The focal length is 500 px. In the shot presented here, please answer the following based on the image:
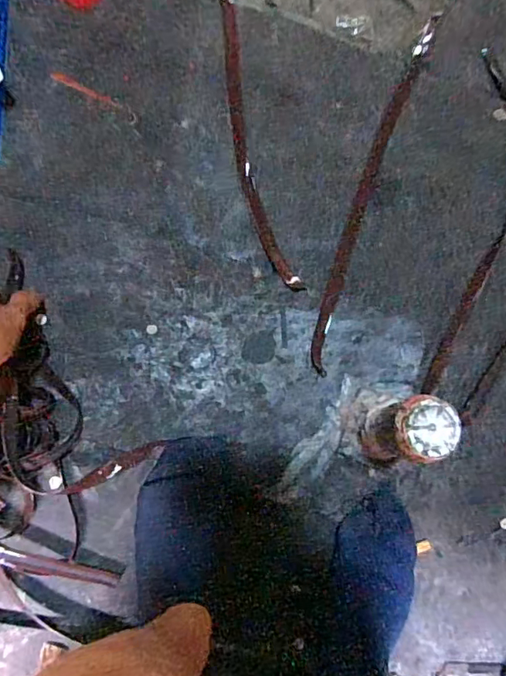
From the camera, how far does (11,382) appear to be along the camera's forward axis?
0.515 metres

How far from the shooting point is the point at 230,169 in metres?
0.599

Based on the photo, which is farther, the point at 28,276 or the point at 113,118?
the point at 113,118

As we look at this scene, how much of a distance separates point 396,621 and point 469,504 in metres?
0.151

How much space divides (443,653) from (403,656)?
0.149ft

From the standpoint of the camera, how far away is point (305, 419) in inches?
21.92

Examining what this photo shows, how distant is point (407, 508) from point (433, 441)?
0.625ft

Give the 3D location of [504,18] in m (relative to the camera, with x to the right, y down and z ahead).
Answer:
(0.318, -0.401, 0.657)

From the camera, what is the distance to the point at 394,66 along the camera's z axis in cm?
63.2

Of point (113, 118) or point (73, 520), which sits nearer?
point (73, 520)

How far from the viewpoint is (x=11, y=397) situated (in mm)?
513

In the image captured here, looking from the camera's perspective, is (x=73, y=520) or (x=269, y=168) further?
(x=269, y=168)

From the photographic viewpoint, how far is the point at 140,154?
23.38 inches

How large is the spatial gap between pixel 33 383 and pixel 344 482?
35.3 cm

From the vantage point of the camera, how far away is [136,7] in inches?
24.52

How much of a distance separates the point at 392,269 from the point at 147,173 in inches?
12.00

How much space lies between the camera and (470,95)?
0.623 meters

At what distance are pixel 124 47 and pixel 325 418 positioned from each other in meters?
0.495

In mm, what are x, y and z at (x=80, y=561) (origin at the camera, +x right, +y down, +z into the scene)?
(-179, 232, 505)

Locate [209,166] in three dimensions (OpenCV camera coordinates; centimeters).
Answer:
(-5.1, -20.0, 59.8)

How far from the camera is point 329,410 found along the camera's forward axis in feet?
1.826
